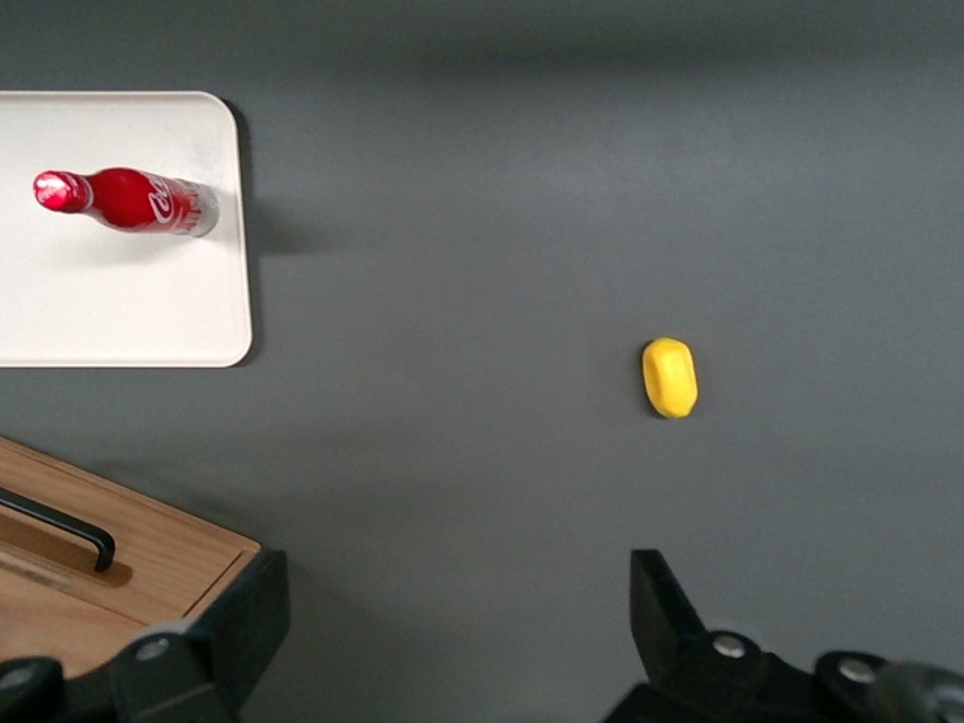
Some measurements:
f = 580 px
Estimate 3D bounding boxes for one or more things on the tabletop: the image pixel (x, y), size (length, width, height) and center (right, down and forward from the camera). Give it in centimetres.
- yellow oval object: [668, 366], [7.6, 4.6, 4.5], [18.5, 1.5, 58.1] cm

